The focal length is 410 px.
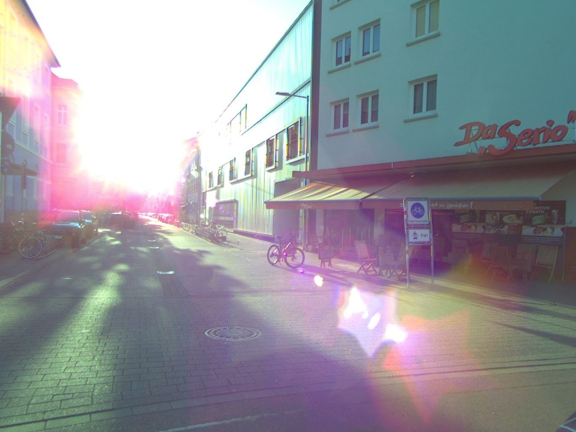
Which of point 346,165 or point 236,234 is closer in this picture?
point 346,165

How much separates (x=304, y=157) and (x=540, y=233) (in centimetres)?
1102

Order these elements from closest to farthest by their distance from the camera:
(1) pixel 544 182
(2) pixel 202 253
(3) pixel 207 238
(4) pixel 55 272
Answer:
(4) pixel 55 272
(1) pixel 544 182
(2) pixel 202 253
(3) pixel 207 238

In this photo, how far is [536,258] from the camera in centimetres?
1263

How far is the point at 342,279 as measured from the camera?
11.3 metres

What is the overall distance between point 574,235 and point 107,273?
42.3 ft

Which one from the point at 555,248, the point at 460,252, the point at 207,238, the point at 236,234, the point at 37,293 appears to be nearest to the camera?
the point at 37,293

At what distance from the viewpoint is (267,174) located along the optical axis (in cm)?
2671

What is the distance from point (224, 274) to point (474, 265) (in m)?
8.31

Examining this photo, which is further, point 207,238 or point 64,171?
point 64,171

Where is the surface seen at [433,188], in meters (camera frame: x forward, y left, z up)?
(13.09, -4.36, 0.81)

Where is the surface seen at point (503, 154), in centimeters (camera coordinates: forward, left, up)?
(1236, -603, 166)

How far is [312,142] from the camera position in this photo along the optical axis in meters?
20.0

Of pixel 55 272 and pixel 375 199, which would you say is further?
pixel 375 199

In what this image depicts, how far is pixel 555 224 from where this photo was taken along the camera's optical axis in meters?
12.5

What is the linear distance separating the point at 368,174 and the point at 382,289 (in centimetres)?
841

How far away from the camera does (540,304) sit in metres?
8.49

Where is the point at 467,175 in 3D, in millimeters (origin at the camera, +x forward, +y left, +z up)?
(13704, -5606, 1226)

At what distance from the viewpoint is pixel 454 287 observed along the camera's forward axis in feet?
33.5

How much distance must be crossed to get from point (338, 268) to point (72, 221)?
1205 cm

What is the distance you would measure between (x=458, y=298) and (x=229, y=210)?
3010cm

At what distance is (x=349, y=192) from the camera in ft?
49.3

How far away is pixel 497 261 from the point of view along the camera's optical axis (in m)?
11.8
